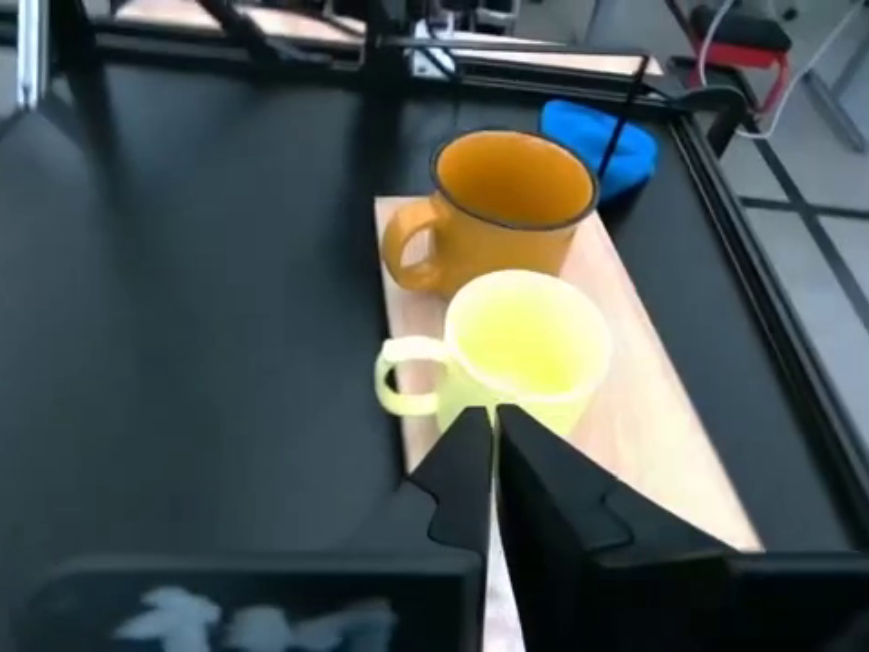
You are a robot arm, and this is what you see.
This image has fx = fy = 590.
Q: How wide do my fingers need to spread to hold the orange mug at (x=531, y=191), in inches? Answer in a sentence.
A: The orange mug at (x=531, y=191) measures 3.5 in across.
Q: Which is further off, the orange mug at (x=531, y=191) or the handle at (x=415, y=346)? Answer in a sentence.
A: From the camera's viewpoint, the farther of the orange mug at (x=531, y=191) and the handle at (x=415, y=346) is the orange mug.
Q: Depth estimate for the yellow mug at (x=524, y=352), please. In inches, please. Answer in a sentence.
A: The yellow mug at (x=524, y=352) appears at a camera distance of 13.2 in.
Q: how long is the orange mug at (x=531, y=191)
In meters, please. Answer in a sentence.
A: The longest visible dimension of the orange mug at (x=531, y=191) is 0.128 m.
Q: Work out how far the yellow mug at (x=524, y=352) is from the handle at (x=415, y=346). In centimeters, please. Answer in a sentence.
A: The yellow mug at (x=524, y=352) and the handle at (x=415, y=346) are 7.3 cm apart.
